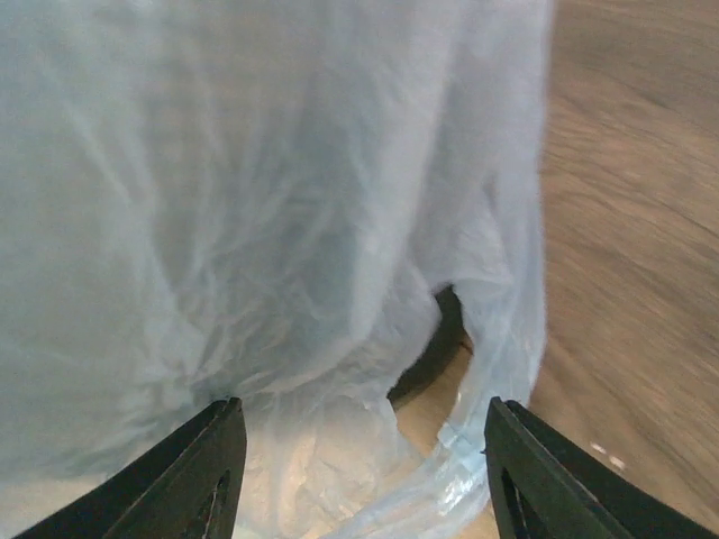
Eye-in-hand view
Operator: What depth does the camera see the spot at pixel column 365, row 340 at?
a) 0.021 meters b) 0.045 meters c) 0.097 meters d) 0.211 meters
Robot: d
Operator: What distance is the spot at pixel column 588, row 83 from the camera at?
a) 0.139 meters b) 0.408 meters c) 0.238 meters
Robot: c
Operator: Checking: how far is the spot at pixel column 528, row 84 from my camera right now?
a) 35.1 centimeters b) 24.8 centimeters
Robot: b
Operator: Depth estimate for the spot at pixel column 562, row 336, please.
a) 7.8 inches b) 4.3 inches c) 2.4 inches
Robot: a
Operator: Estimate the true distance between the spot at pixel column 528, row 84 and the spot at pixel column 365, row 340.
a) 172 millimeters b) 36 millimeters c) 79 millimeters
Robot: a
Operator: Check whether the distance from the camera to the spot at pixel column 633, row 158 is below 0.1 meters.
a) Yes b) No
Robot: b
